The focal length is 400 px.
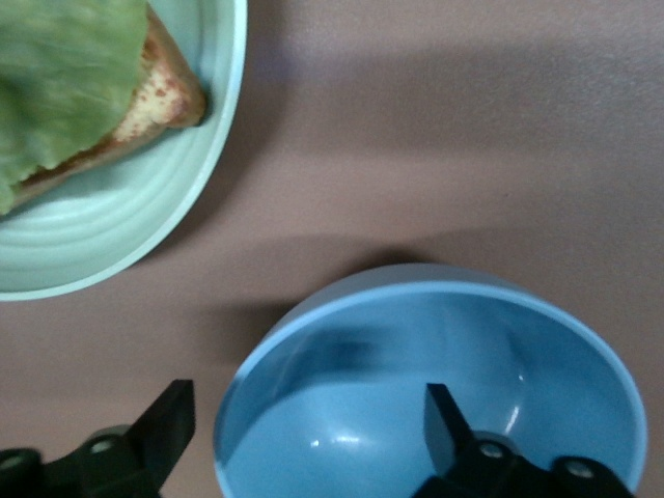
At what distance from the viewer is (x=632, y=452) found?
0.12 m

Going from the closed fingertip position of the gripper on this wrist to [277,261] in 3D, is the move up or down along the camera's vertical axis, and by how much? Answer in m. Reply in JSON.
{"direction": "up", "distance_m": 0.059}

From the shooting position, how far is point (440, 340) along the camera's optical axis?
0.560 ft

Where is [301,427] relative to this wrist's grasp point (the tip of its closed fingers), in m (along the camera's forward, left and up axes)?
(0.008, 0.004, -0.013)

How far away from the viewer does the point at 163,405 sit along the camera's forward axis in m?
0.13

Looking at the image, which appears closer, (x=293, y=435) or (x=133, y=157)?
(x=133, y=157)

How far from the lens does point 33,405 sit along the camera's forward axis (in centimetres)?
20.0

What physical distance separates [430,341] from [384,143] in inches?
3.34

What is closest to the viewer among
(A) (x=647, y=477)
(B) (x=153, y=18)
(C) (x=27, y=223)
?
(B) (x=153, y=18)

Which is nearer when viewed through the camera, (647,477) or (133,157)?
(133,157)

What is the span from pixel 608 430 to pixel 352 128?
13.2 cm

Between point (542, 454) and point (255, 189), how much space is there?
14.8cm

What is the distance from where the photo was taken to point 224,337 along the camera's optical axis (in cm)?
18.0

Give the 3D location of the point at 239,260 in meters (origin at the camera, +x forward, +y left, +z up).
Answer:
(0.166, 0.040, -0.003)

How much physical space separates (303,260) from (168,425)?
0.07 meters

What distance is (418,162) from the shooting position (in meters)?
0.15

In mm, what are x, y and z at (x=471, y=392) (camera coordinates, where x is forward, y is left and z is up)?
(173, -59, -60)

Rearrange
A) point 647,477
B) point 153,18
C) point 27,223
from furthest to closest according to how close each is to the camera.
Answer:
point 647,477
point 27,223
point 153,18

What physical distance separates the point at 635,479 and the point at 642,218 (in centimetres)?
9.0

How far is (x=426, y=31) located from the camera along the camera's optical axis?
0.13 meters

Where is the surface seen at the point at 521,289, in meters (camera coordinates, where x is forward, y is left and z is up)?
(0.113, -0.052, -0.010)

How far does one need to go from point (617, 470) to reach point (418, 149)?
12.4cm

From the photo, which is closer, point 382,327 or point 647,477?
point 382,327

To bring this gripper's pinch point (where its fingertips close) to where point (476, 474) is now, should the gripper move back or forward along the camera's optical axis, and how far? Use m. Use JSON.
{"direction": "back", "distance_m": 0.069}

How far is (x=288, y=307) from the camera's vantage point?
172 mm

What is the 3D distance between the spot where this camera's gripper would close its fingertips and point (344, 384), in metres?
0.02

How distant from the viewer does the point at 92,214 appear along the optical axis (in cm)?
15.5
